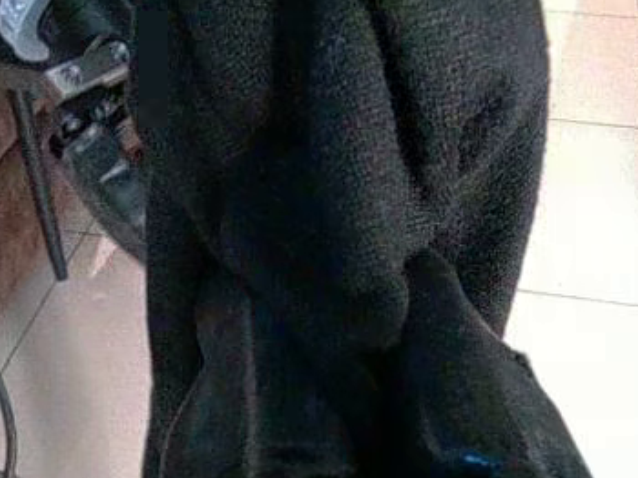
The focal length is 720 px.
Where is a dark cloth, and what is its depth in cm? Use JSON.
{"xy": [339, 93], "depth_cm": 6.3}
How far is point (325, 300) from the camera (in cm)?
6.8
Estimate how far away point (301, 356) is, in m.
0.067
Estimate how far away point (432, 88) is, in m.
0.066
